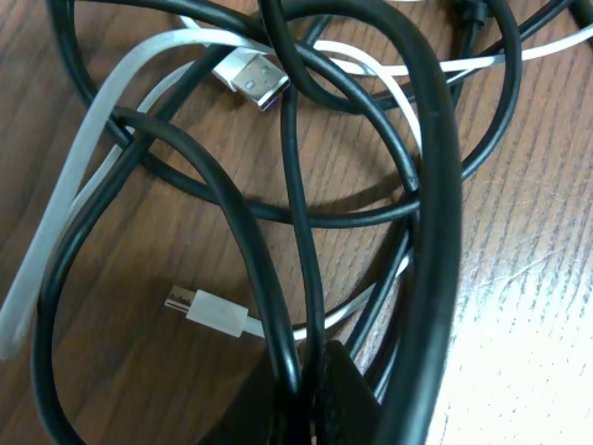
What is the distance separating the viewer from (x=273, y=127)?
13.3cm

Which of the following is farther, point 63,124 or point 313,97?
point 63,124

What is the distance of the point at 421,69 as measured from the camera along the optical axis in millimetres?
63

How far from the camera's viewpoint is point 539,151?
0.131m

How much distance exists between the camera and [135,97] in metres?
0.135

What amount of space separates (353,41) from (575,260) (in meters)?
0.103

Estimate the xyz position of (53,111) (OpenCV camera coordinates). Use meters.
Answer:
(-0.081, -0.037, 0.135)

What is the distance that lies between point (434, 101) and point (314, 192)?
73mm

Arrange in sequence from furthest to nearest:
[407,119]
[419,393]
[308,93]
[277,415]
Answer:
[407,119]
[308,93]
[277,415]
[419,393]

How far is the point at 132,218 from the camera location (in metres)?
0.131

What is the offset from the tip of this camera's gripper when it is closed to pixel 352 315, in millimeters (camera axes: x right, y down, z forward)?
(16, -4, 31)

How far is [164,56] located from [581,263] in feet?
0.504

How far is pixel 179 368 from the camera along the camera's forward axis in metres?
0.126

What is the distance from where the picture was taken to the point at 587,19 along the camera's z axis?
0.133 metres

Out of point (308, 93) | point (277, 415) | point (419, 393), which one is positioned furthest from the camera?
point (308, 93)

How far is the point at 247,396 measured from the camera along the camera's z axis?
0.220ft

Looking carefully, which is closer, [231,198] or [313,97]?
[231,198]

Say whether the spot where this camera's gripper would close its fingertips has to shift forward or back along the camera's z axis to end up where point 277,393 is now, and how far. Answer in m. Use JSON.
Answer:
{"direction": "back", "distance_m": 0.024}

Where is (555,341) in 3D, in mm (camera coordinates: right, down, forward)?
(82, 38, 124)

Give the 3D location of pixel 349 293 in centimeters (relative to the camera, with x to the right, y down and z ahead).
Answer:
(1.7, 2.3, 12.7)

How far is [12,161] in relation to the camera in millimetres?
134

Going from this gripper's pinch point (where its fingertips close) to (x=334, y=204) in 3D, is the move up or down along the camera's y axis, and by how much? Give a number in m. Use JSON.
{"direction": "up", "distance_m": 0.040}

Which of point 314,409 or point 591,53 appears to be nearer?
point 314,409

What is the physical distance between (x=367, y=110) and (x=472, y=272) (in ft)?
0.203

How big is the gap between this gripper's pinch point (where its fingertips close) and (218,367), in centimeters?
4.2

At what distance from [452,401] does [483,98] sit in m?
0.099

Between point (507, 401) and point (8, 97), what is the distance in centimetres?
19.1
